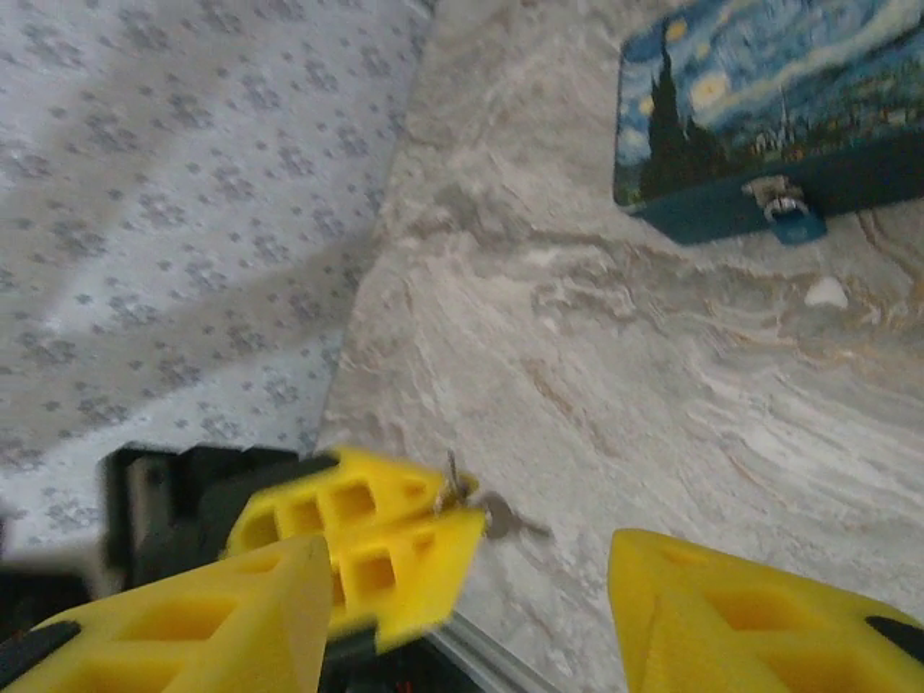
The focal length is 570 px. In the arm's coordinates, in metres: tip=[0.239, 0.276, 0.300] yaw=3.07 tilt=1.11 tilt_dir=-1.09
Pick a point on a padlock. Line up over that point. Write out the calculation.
Padlock: pixel (791, 220)
Where the gripper would land: (899, 576)
Gap right in the picture ≈ 0.006 m (measured parallel to the ground, though from here the point appears left of the landing spot)
Gap up in the picture ≈ 0.187 m
Picture right, in the arm's axes = (cos(yaw), sin(yaw)) = (cos(3.07), sin(3.07)) = (-0.997, 0.072)
Picture up, in the arm's axes = (-sin(yaw), cos(yaw)) = (-0.072, -0.997)
Move = gap right × picture right + gap up × picture up = 0.006 × (-0.997, 0.072) + 0.187 × (-0.072, -0.997) = (-0.019, -0.186) m
Target = tip + move = (0.239, 0.276) + (-0.019, -0.186) = (0.220, 0.090) m
Length of the move = √((-0.019)² + (-0.186)²) = 0.187 m
Lined up before moving (within 0.02 m)? 0.187 ≥ 0.02, so no
